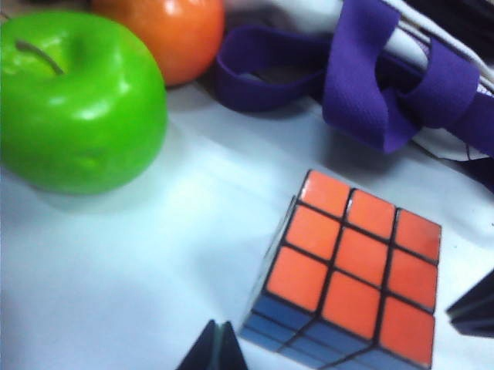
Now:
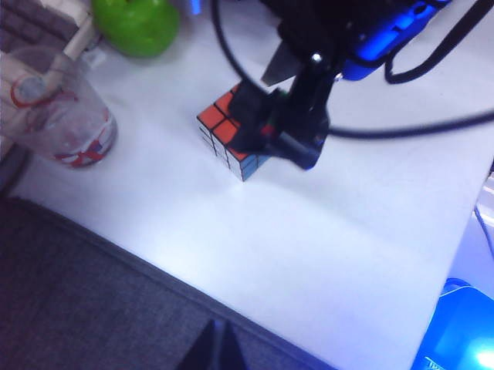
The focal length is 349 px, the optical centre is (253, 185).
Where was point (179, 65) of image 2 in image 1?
[149, 217]
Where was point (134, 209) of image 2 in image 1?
out of view
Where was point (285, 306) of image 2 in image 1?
out of view
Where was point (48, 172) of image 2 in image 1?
out of view
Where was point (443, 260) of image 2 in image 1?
out of view
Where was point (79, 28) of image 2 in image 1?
out of view
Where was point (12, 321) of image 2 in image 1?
out of view
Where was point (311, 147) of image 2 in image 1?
moved
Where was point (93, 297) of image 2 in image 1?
out of view
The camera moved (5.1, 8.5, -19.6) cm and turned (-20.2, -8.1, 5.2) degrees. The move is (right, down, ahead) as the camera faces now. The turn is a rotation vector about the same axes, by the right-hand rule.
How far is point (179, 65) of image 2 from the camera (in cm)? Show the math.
Same point in image 1: (149, 217)
Lens distortion: small
Without the rotation = (149, 217) rotated by (20.2, 8.1, -5.2) degrees = (197, 100)
Disparity in y = 100 - 65 = 35 px
Pixels from centre = 100 - 185 = -85 px
Depth = (focal length * move down - pixels from centre * move ahead) / disparity = (349 * 8.5 - (-85) * (-19.6)) / 35 = (2966.5 - 1666) / 35 = 1300.5 / 35 = 37.2 cm
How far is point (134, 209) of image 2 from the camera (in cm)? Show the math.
Same point in image 1: out of view, so can't triangulate
Estimated depth ≈ 33.9 cm
